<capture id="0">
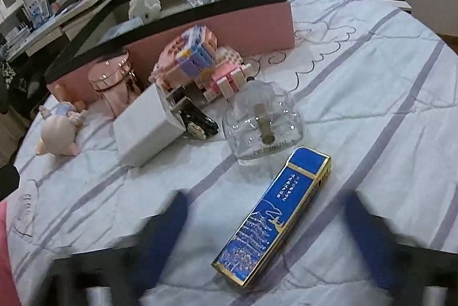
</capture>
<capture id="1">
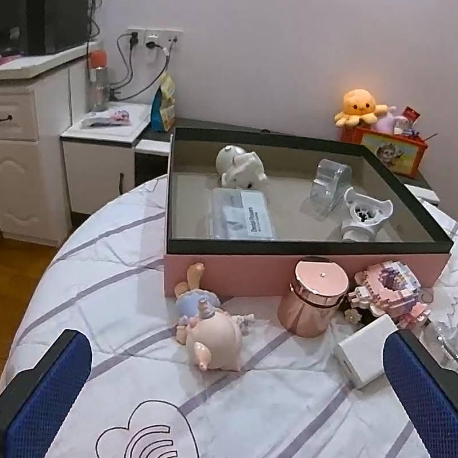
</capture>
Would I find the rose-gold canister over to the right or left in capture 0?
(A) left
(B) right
A
